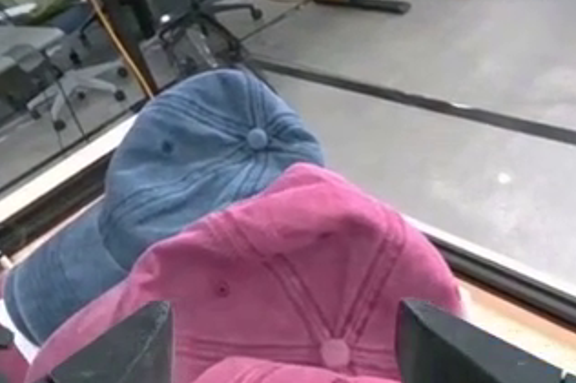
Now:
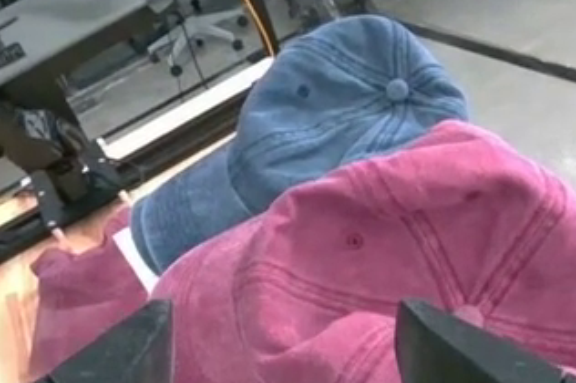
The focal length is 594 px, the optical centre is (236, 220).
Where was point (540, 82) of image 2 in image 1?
[405, 114]
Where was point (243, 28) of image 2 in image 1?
[124, 79]
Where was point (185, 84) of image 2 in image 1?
[66, 140]
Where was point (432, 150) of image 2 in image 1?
[283, 196]
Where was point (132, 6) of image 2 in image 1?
[1, 66]
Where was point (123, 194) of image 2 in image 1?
[4, 260]
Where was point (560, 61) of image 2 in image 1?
[420, 93]
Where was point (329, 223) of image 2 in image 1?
[195, 275]
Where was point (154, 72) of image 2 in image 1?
[36, 127]
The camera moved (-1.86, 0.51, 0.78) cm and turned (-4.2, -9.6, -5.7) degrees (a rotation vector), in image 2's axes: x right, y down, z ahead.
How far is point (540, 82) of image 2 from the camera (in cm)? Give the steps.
Same point in image 1: (405, 114)
Lens distortion: small
Without the rotation = (405, 114) rotated by (4.2, 9.6, 5.7) degrees = (536, 84)
Shift in x = 536 - 540 = -4 px, too small to triangulate
Depth ≈ 223.3 cm
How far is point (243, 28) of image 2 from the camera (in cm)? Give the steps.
Same point in image 1: (124, 79)
Lens distortion: small
Without the rotation = (124, 79) rotated by (4.2, 9.6, 5.7) degrees = (240, 29)
Shift in x = 240 - 243 = -3 px, too small to triangulate
Depth ≈ 356.2 cm
